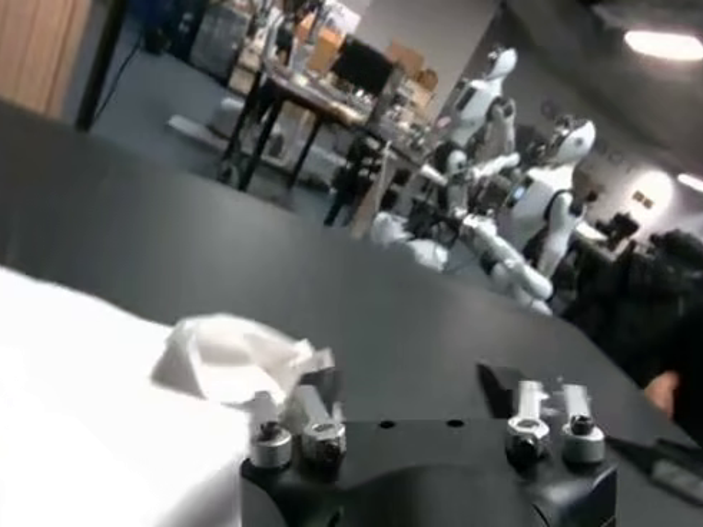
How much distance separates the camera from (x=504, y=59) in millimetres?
2603

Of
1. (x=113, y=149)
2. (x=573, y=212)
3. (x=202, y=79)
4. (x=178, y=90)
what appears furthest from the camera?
(x=202, y=79)

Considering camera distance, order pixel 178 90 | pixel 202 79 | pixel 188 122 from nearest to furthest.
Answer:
pixel 188 122 < pixel 178 90 < pixel 202 79

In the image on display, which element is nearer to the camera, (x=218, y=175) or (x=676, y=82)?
(x=218, y=175)

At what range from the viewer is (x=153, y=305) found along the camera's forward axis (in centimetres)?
33.8

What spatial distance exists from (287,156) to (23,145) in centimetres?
341.0

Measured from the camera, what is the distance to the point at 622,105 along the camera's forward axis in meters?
6.393

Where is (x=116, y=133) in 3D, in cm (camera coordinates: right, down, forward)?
(-130.4, -72.3, 274.0)

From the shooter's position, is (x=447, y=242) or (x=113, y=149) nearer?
(x=113, y=149)

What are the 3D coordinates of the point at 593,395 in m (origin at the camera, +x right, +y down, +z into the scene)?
(0.321, 0.176, 0.595)

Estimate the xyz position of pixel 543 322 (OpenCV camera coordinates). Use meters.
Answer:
(0.326, 0.101, 0.773)

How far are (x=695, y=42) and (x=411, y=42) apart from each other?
3621mm

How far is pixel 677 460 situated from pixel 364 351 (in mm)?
247

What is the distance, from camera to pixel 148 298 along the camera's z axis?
341 mm

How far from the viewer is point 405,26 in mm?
6724

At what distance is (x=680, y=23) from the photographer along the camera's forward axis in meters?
5.223

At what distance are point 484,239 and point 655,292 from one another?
3.668 ft

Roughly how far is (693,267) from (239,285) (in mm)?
2511

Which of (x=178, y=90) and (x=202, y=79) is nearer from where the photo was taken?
(x=178, y=90)

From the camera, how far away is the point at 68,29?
5.131 ft

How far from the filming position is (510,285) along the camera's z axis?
1820 mm

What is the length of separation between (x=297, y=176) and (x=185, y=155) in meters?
0.969

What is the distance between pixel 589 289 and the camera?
2487 millimetres
